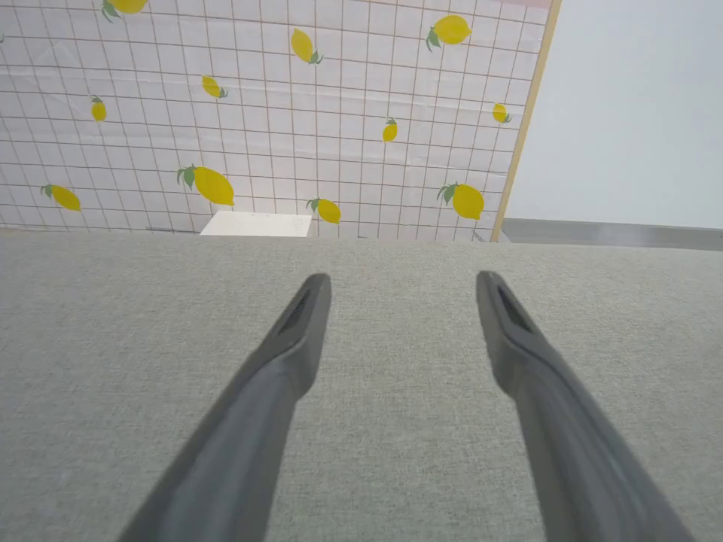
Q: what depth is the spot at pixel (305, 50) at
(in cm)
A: Roughly 65.4 centimeters.
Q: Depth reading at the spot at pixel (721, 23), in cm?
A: Roughly 74.8 centimeters.
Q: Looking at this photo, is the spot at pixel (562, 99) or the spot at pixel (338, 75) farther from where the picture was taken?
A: The spot at pixel (562, 99).
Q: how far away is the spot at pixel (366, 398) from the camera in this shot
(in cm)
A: Roughly 21.0 centimeters.
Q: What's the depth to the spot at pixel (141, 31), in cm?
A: Roughly 63.5 centimeters.
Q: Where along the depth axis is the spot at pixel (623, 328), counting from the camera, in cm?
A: Roughly 27.0 centimeters.
